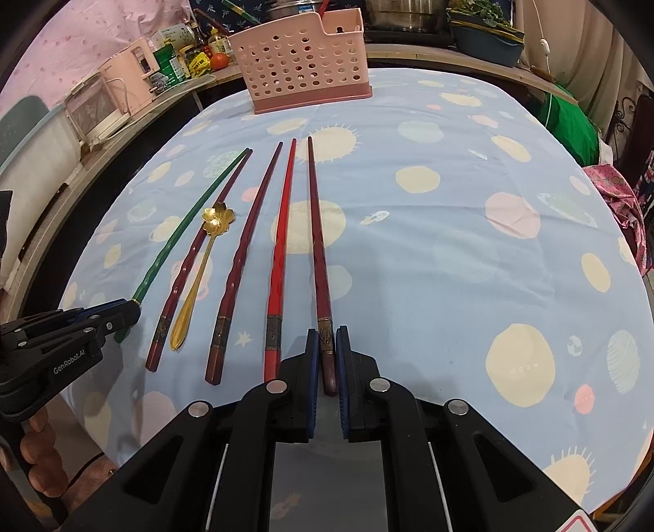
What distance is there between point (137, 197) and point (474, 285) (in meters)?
0.39

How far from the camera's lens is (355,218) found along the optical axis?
167 mm

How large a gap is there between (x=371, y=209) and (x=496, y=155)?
148 mm

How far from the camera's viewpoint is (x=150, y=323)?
0.498 feet

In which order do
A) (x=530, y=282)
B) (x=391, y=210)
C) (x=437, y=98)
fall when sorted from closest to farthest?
1. (x=530, y=282)
2. (x=391, y=210)
3. (x=437, y=98)

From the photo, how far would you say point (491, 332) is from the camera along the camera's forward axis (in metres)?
0.11

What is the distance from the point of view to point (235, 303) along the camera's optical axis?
14.8 cm

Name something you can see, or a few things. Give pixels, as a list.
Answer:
- teal planter [486, 37]
- counter [135, 119]

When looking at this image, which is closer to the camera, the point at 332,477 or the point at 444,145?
the point at 332,477

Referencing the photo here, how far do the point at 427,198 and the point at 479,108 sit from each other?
0.24 m

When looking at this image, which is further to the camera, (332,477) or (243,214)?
(243,214)

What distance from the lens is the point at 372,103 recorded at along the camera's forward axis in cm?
27.1

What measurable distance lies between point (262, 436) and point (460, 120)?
325 millimetres

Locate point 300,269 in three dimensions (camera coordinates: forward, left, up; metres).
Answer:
(0.153, 0.017, 0.004)

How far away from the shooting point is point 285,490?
0.09 meters

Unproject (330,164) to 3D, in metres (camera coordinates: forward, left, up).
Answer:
(0.206, -0.002, 0.096)

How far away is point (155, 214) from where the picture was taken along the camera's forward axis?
0.747 ft

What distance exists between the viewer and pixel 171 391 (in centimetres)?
12.2
